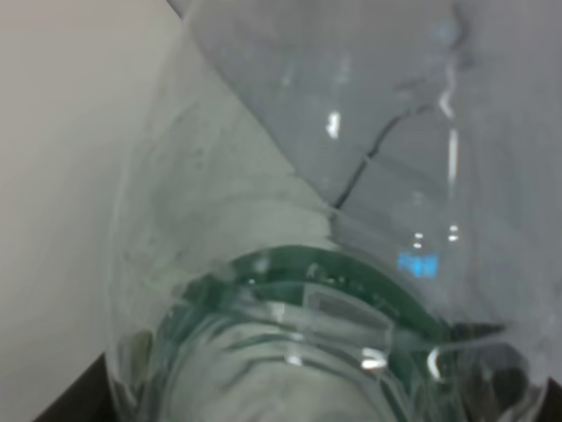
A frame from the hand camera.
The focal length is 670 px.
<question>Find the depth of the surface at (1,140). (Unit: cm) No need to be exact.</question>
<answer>32 cm</answer>
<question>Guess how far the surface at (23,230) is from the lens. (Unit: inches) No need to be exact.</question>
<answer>12 in</answer>
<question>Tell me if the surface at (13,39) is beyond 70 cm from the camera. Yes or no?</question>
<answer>no</answer>
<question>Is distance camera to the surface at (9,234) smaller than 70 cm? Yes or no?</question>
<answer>yes</answer>
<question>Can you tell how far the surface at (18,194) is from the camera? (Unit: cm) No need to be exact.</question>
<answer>32 cm</answer>
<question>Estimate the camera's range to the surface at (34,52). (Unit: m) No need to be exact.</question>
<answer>0.35 m</answer>
